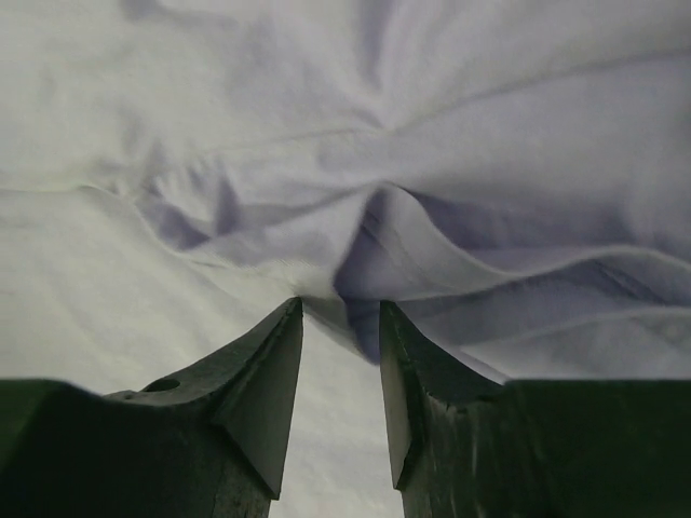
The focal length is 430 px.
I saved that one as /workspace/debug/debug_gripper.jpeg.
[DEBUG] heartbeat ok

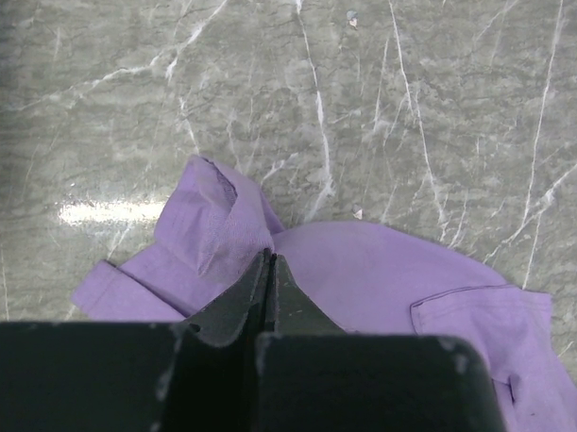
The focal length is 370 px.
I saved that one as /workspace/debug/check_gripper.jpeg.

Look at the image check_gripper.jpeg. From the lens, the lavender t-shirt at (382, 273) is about fourteen inches away.
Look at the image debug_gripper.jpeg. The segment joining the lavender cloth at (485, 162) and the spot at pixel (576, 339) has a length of three inches.
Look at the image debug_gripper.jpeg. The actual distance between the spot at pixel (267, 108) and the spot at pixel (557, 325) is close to five inches.
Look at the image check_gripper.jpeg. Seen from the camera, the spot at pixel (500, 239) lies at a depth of sixteen inches.
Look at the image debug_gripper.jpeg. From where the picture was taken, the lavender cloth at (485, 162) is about five inches away.
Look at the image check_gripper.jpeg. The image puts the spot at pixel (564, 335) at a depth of sixteen inches.
